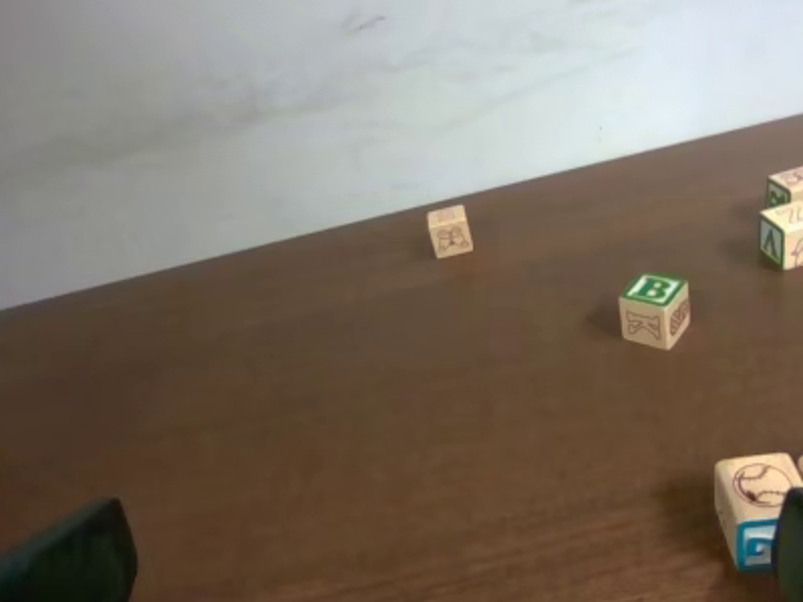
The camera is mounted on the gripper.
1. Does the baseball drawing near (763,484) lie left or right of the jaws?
Right.
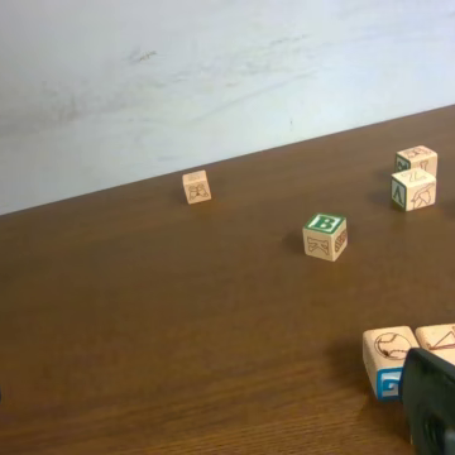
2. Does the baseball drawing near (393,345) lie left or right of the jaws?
Right.
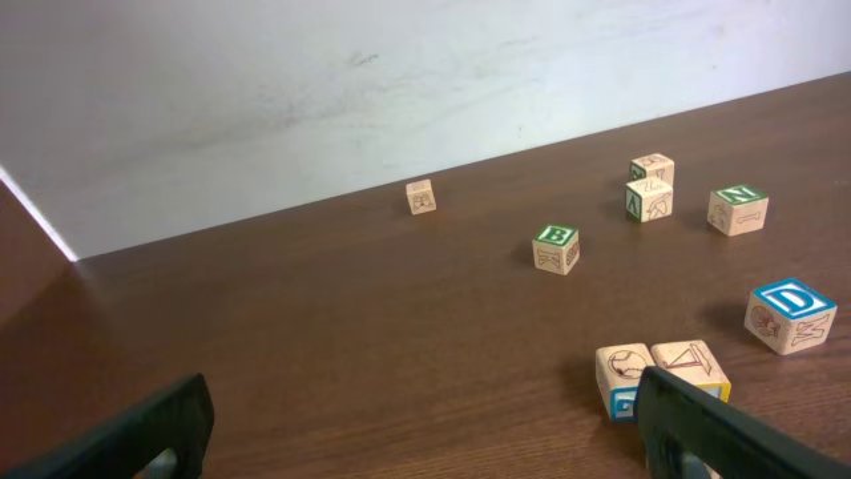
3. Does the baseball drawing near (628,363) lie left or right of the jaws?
Right.
